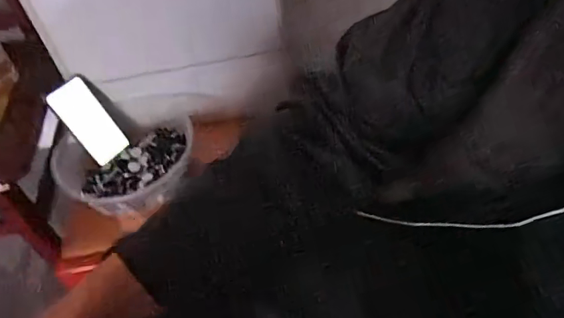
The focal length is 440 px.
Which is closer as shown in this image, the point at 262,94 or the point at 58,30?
the point at 58,30

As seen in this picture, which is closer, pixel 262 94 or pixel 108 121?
pixel 108 121

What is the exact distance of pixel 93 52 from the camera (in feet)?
2.41

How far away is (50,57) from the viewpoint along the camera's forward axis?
0.74 metres

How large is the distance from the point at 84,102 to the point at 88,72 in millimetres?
54

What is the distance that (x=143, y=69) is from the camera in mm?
790

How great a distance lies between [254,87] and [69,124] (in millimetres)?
358

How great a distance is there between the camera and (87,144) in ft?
2.62

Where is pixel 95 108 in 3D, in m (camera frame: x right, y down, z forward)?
(-0.340, -0.092, 0.802)

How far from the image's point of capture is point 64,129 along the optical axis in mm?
772

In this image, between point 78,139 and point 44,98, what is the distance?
0.293 ft

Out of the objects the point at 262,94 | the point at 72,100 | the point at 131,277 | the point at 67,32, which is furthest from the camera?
the point at 262,94

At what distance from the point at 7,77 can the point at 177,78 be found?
279 mm

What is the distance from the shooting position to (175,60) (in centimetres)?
79.6

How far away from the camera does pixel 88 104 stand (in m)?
0.79

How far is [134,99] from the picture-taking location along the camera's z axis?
0.83 metres

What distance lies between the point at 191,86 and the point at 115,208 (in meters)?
0.28

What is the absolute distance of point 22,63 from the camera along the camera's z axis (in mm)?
735

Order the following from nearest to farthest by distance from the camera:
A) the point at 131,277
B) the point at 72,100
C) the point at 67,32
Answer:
the point at 131,277 → the point at 67,32 → the point at 72,100

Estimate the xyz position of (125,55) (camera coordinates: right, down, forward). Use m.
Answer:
(-0.268, -0.177, 0.755)

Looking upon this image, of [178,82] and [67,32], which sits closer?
[67,32]

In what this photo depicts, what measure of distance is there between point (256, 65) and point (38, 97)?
38.7 cm

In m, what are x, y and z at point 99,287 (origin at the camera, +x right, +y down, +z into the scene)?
(-0.129, 0.090, 0.314)
